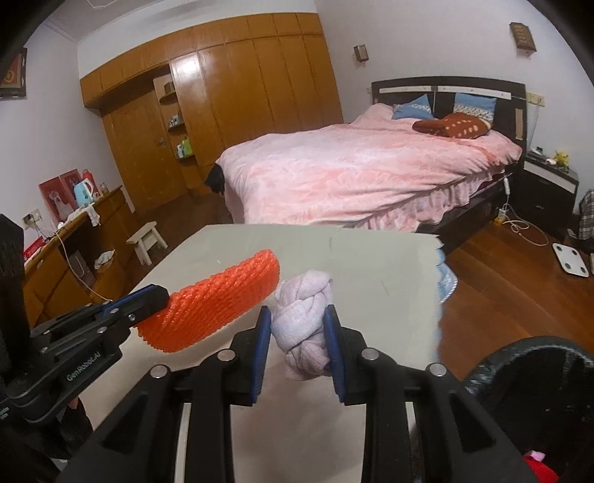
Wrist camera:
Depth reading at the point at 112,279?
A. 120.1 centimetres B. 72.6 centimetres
A
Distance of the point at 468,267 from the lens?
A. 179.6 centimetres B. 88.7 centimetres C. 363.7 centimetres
B
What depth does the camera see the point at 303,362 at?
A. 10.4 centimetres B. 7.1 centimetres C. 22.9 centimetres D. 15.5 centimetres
A
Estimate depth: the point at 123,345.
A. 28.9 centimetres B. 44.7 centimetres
A
